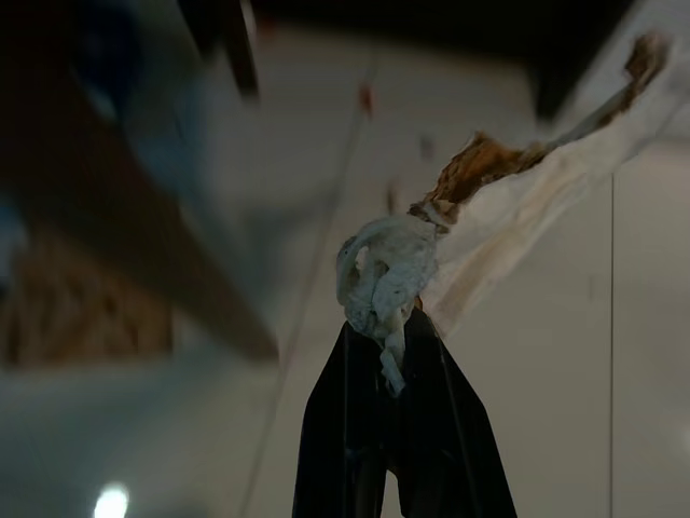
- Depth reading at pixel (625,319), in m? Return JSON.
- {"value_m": 0.859}
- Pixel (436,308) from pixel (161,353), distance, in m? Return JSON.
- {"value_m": 0.866}
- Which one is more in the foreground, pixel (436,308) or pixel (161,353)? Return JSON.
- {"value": "pixel (436,308)"}
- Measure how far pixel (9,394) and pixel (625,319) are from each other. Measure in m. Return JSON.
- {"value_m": 1.231}
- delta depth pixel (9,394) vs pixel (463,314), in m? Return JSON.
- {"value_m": 0.744}
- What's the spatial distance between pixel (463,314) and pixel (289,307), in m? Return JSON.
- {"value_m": 0.761}
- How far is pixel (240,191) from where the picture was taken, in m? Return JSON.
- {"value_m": 0.963}
